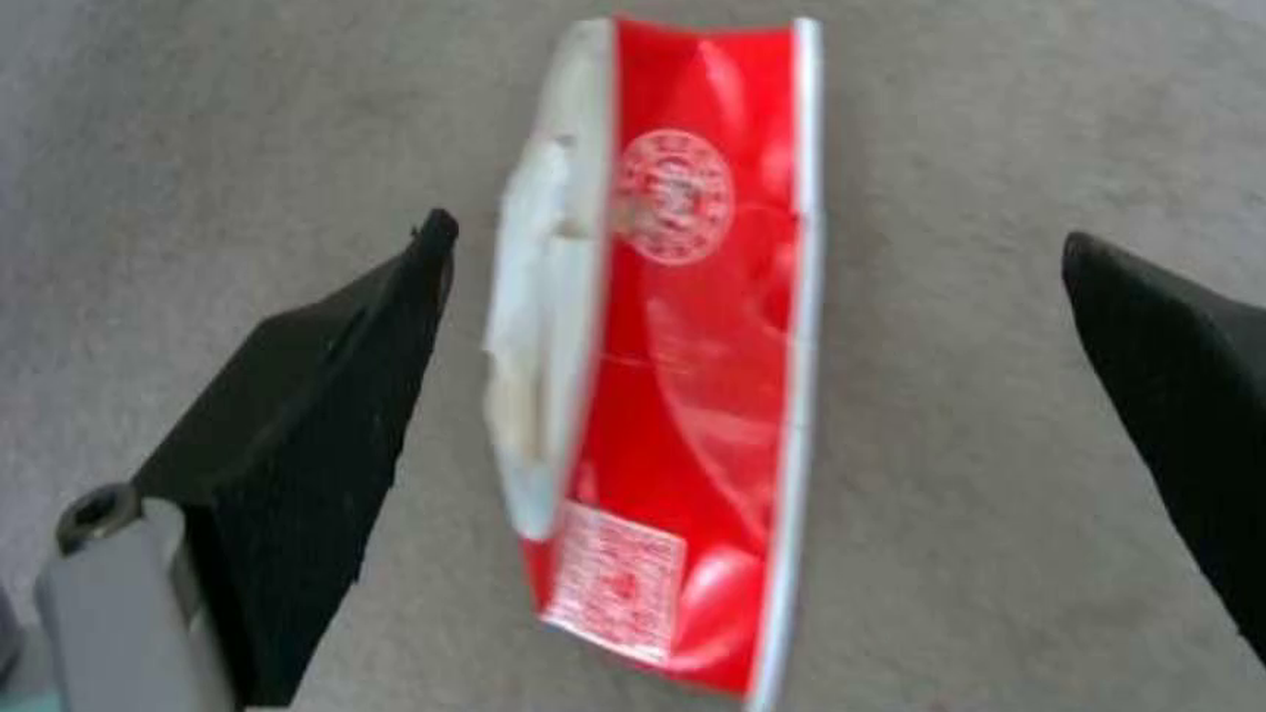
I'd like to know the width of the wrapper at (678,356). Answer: 0.098 m
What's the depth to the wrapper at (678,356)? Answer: 0.215 m
